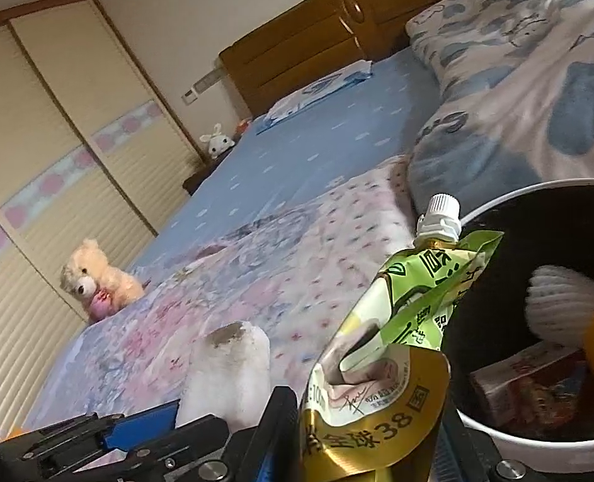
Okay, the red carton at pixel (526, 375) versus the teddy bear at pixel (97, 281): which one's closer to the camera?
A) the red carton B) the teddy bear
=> A)
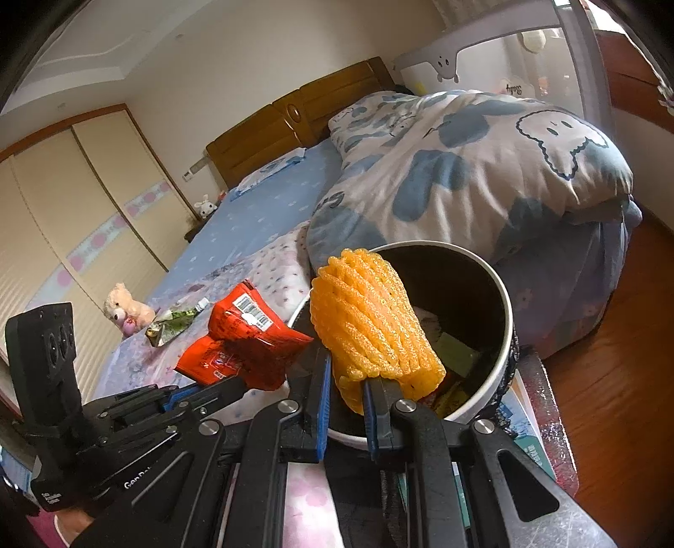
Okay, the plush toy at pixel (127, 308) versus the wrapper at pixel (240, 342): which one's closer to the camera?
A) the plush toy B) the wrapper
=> B)
